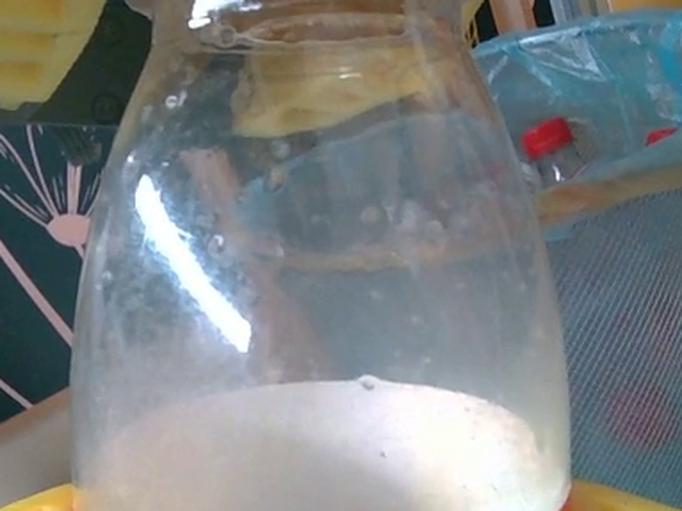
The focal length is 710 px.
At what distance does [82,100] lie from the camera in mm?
136

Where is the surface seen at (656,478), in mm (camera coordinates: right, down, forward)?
(144, 102, 326)

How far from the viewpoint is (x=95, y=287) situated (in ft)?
0.240

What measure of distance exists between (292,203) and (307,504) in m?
0.027

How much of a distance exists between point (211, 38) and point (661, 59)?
14.82 inches

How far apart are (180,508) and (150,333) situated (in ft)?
0.054

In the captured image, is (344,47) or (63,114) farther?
(63,114)

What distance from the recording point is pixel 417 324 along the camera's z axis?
6.5 cm

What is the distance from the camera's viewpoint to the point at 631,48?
1.329ft

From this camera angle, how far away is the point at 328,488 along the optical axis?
0.060 meters

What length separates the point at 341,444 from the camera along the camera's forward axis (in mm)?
61

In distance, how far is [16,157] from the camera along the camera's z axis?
591mm

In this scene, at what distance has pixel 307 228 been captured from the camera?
0.065 m

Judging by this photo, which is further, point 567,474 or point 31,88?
point 31,88

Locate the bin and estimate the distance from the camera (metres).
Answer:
(663,310), 0.281 metres

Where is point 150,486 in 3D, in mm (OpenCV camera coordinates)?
(-18, 21, 64)

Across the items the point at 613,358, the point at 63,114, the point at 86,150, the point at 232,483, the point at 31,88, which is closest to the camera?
the point at 232,483
